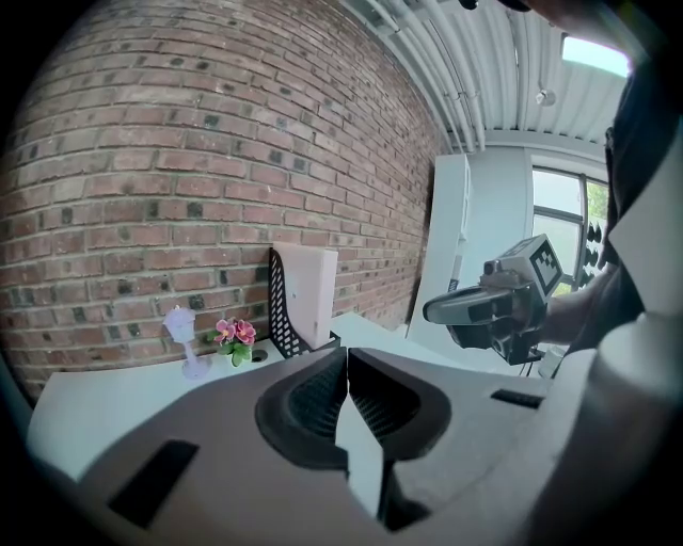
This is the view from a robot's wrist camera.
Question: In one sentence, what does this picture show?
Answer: A fisheye view from a gripper shows a white table against a brick wall, with a few items on it and a person at the right.

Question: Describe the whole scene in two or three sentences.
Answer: A white table stands along a brick wall, holding a small pale purple ornament, pink flowers with green leaves, and a black perforated file holder with a pale item in it. On the right, a person in dark clothing is by a handheld device, with a tall white cabinet and a window behind. Dark gripper jaws reach in from the bottom of the view.

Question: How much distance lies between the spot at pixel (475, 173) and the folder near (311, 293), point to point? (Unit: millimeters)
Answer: 2625 mm.

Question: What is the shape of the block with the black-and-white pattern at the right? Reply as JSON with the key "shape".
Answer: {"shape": "cube"}

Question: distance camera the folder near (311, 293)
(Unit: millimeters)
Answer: 320 mm.

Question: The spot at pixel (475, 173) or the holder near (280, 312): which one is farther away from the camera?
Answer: The spot at pixel (475, 173).

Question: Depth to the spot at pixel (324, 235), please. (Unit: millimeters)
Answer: 591 mm.

